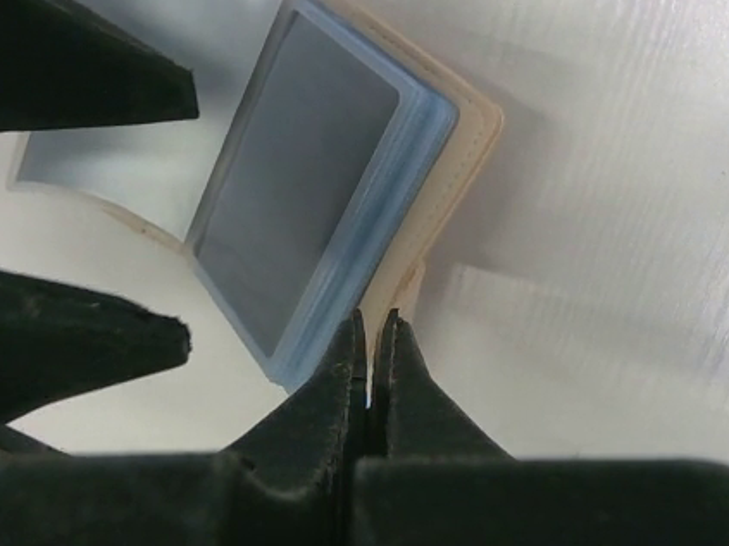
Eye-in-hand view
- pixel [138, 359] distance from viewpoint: 5.2 inches
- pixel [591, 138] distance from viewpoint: 7.0 inches
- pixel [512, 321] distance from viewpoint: 7.9 inches
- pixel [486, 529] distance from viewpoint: 1.3 inches
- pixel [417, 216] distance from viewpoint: 6.5 inches
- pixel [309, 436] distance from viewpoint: 3.4 inches
